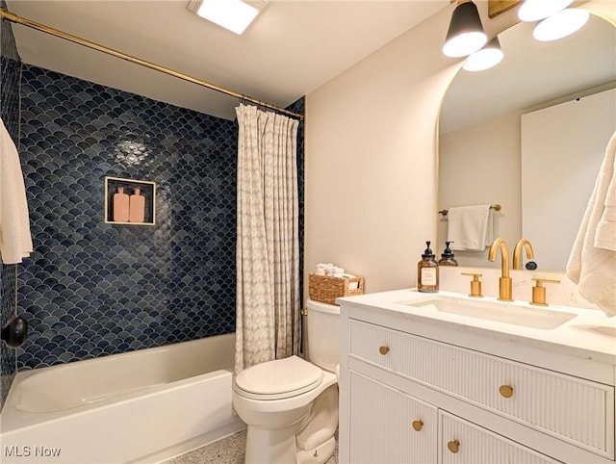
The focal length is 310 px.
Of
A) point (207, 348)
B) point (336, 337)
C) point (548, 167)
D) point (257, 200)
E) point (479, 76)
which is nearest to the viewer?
point (548, 167)

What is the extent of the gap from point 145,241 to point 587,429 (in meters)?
2.56

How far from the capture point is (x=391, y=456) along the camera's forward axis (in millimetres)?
1053

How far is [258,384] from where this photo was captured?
5.04 feet

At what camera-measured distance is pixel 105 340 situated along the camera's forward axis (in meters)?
2.23

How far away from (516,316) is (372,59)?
1.61m

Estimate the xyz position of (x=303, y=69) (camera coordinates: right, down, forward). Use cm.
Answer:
(-3, -107, 207)

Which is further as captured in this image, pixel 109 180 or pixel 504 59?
pixel 109 180

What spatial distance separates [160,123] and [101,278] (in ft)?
4.12

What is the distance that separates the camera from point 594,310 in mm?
1051

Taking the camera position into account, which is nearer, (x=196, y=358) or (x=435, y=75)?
(x=435, y=75)

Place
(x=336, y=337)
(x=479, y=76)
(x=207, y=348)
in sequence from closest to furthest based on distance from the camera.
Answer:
(x=479, y=76) → (x=336, y=337) → (x=207, y=348)

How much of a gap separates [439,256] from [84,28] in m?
2.22

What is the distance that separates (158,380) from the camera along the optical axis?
233 cm

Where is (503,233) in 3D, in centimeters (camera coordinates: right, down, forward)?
(83, 1, 132)

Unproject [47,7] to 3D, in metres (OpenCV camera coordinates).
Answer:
(-1.28, -1.10, 1.54)

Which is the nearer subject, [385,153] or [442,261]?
[442,261]

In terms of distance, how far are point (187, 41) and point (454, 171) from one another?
163cm

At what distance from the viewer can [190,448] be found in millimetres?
1818

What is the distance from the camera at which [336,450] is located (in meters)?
1.84

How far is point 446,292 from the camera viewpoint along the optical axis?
147 centimetres

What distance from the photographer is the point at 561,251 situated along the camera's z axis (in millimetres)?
1169

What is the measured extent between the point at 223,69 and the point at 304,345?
2.01 metres
